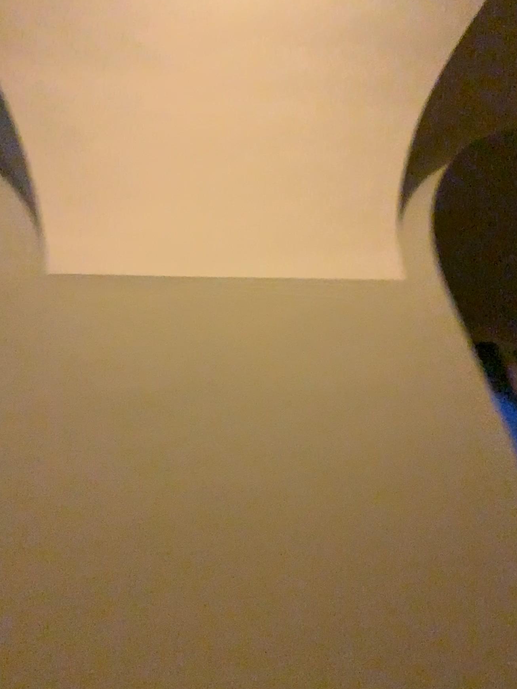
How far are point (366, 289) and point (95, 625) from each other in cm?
143

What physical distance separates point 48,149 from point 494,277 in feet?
9.58

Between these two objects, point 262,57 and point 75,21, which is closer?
point 75,21

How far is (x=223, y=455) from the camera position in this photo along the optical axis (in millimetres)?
1793

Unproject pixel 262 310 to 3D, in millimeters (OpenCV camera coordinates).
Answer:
(13, -117, 2146)

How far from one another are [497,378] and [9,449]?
348cm

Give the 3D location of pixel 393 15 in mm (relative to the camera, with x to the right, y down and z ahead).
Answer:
(542, -1322, 2525)

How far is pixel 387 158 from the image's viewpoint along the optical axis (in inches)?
102

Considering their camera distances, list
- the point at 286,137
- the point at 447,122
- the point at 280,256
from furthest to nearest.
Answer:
the point at 447,122 → the point at 286,137 → the point at 280,256

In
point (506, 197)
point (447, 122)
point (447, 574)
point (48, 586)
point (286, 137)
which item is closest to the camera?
point (48, 586)

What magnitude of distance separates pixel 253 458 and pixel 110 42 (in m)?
1.56

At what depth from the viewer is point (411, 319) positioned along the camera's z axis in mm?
2285

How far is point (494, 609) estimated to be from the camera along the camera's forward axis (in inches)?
68.1

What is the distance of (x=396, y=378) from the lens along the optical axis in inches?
83.0

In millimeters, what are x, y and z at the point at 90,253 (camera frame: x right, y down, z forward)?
(-559, -302, 2089)

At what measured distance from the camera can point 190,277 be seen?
2.15 m

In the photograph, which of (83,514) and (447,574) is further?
(447,574)

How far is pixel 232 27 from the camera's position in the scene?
2359 millimetres

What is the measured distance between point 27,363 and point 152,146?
0.95 metres

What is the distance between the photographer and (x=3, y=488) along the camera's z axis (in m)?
1.59

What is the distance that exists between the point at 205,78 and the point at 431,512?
1719mm

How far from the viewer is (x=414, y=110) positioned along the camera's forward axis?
8.59 ft

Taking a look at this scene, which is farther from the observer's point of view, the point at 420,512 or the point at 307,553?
the point at 420,512
